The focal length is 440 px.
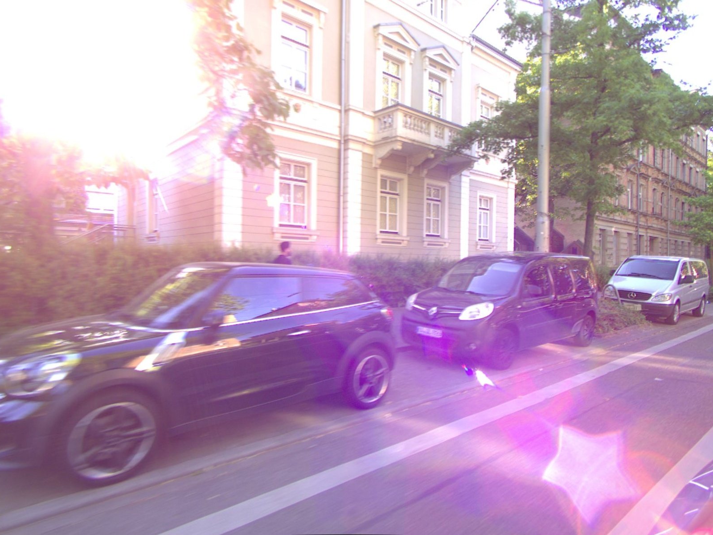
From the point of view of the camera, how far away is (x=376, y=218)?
13879 mm

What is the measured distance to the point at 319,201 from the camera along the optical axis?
1269 centimetres

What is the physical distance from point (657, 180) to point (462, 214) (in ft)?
78.9

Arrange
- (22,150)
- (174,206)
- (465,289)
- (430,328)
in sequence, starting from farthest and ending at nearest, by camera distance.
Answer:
1. (174,206)
2. (22,150)
3. (465,289)
4. (430,328)

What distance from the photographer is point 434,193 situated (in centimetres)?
1609

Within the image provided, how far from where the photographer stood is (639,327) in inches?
439

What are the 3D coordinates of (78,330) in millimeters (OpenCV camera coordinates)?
(-2216, 481, 3481)

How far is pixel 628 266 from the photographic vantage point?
1377 centimetres

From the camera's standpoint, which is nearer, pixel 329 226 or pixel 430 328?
pixel 430 328

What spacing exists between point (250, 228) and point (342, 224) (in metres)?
2.94

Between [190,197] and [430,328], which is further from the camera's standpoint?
[190,197]

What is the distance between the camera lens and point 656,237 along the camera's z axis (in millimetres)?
33868

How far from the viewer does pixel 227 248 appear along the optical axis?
9330mm

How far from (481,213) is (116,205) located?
15419 mm

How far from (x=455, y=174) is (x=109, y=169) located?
37.6 feet

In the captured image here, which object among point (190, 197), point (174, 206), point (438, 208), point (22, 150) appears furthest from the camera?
point (438, 208)

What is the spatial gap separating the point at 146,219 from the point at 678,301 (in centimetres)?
1691

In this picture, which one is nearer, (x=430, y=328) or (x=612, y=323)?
(x=430, y=328)

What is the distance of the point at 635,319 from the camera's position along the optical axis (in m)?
11.4

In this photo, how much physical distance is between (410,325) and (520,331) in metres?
1.71

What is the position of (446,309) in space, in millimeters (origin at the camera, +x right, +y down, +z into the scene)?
(1380, 622, 6858)

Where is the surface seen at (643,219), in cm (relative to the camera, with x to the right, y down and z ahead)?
(1967, -318, 3072)

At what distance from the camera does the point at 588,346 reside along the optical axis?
28.6 feet
